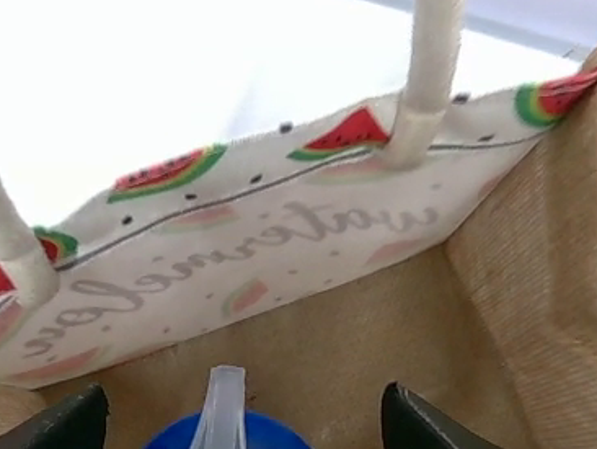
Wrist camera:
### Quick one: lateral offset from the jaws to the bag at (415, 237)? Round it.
Taken left-right from the claw, the bag at (415, 237) is located 6 cm right.

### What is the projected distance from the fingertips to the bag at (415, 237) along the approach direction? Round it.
Measured along the approach axis, the fingertips are short of the bag at (415, 237) by 10 cm.

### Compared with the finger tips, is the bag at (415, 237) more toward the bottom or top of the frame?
The bag at (415, 237) is closer to the top edge than the finger tips.

